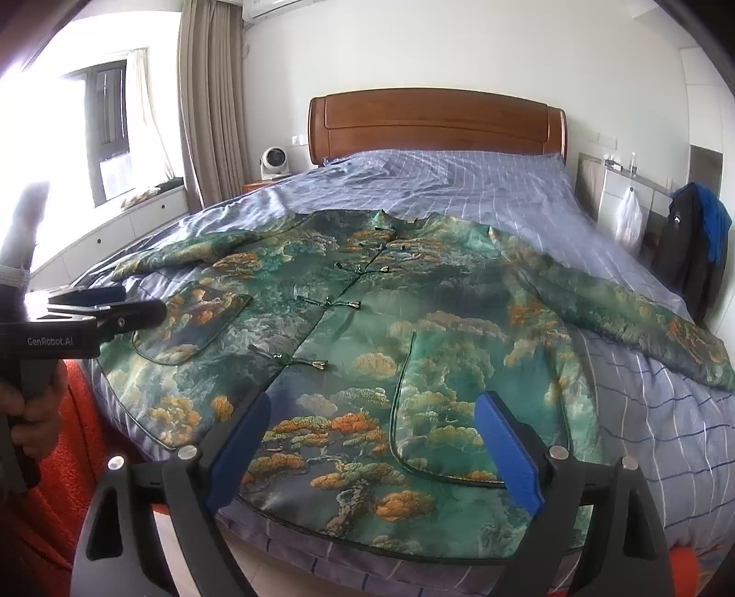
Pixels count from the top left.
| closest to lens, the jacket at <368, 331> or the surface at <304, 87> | the jacket at <368, 331> |
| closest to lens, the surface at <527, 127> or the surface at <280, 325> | the surface at <280, 325> |
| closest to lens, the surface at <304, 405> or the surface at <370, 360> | the surface at <304, 405> |
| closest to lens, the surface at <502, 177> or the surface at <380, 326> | the surface at <380, 326> |
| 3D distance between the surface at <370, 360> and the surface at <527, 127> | 80 inches |
